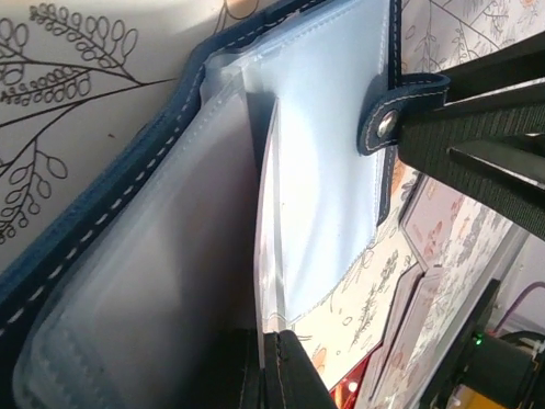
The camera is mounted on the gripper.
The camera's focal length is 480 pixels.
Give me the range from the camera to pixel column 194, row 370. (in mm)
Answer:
111 millimeters
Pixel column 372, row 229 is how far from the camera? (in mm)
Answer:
177 millimeters
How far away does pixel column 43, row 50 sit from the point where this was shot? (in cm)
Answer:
6.9 centimeters
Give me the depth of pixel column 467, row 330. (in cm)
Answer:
50.9 centimeters
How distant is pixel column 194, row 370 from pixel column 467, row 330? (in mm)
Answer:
465 millimeters
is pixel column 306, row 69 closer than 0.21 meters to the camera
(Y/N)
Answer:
Y
